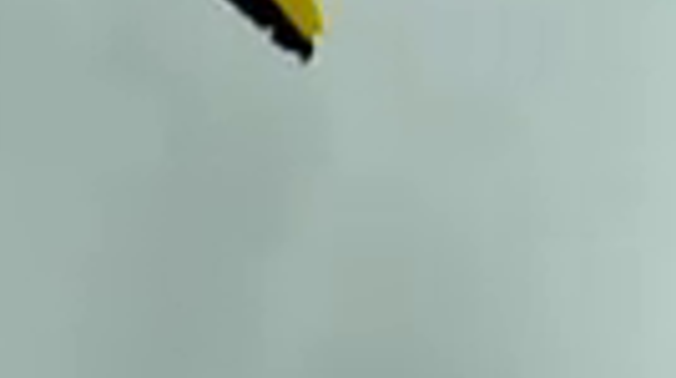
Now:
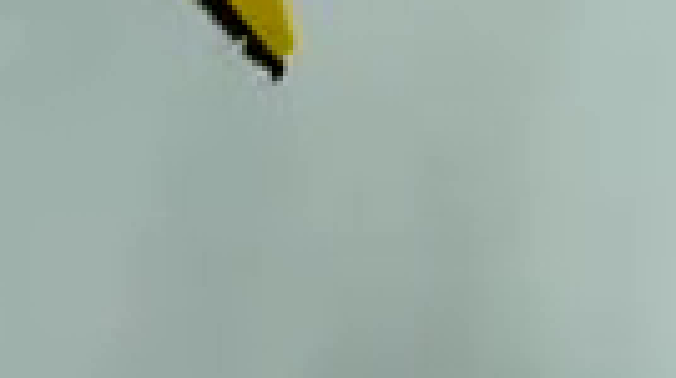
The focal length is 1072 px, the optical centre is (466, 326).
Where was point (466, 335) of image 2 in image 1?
[447, 373]
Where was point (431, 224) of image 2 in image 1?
[410, 269]
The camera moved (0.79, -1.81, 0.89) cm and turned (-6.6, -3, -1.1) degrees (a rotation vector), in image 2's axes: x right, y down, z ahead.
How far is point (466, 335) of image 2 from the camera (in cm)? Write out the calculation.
In image 1: (447, 373)
Lens distortion: small
With the camera's turn undone = (447, 373) rotated by (6.6, 3, 1.1) degrees = (504, 249)
Disparity in y = 249 - 335 = -86 px
Pixels from centre = 249 - 326 = -77 px
Depth = (focal length × move down - pixels from centre × move ahead) / disparity = (1072 × (-1.81) - (-77) × 0.89) / (-86) = (-1940.32 - (-68.53)) / (-86) = -1871.79 / (-86) = 21.8 cm
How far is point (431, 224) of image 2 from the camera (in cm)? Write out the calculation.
In image 1: (410, 269)
Lens distortion: small
With the camera's turn undone = (410, 269) rotated by (6.6, 3, 1.1) degrees = (468, 143)
Disparity in y = 143 - 224 = -81 px
Pixels from centre = 143 - 326 = -183 px
Depth = (focal length × move down - pixels from centre × move ahead) / disparity = (1072 × (-1.81) - (-183) × 0.89) / (-81) = (-1940.32 - (-162.87)) / (-81) = -1777.45 / (-81) = 21.9 cm
